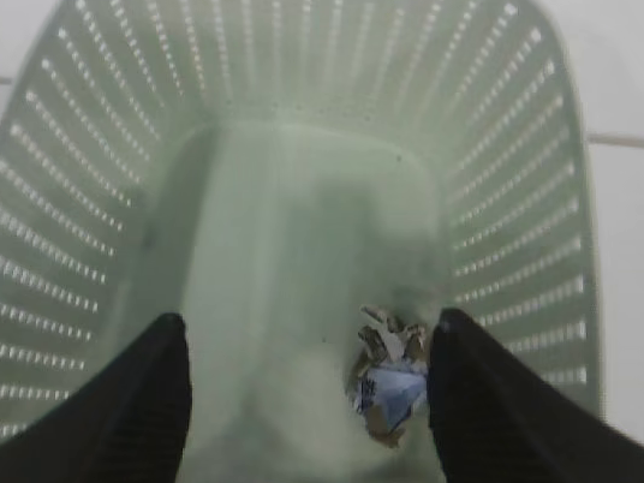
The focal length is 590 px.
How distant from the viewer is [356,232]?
0.802ft

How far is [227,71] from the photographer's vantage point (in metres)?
0.23

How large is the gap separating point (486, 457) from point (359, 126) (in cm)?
18.0

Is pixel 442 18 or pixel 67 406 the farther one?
pixel 442 18

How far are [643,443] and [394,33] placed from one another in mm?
177

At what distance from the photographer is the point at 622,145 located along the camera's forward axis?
10.45 inches

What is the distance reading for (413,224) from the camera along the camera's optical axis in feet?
0.81

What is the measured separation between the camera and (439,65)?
214 millimetres

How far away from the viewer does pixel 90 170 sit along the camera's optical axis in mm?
199

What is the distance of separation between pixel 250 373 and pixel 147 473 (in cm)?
13.2

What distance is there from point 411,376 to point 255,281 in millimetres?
70

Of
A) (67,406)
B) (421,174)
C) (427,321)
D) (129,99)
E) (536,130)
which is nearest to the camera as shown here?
(67,406)

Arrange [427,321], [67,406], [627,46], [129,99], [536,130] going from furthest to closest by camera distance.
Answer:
[627,46], [427,321], [129,99], [536,130], [67,406]

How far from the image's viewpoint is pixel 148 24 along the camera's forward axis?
0.20m

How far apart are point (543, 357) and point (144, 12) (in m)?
0.17

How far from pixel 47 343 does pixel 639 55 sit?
0.924 ft

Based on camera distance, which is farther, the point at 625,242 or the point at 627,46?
the point at 627,46

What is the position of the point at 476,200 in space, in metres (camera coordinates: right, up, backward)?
(0.058, 0.016, -0.224)

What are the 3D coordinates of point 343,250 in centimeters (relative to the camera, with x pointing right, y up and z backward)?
(0.9, -0.4, -24.2)

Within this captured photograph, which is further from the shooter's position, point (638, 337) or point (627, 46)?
point (627, 46)

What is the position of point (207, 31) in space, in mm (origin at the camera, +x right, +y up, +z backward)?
(-42, 77, -213)

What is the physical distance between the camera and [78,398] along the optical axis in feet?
0.29

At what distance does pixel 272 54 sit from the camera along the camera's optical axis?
22.4 cm
